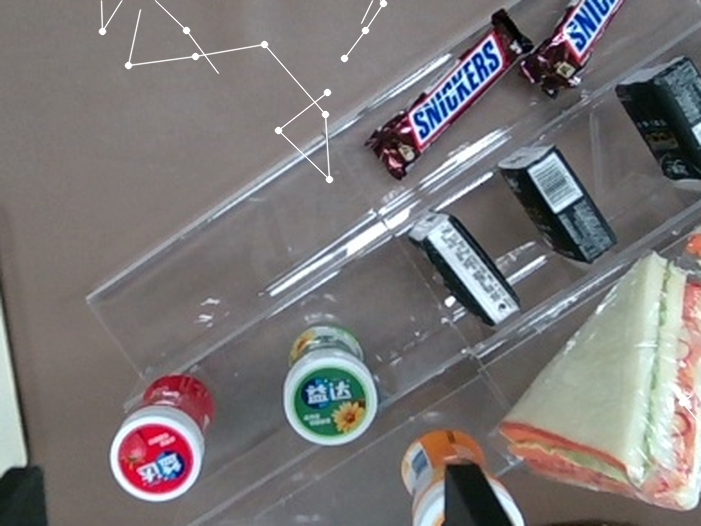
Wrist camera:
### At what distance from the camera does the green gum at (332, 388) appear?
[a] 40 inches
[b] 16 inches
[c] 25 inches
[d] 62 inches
b

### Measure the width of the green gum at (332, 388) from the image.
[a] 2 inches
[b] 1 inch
a

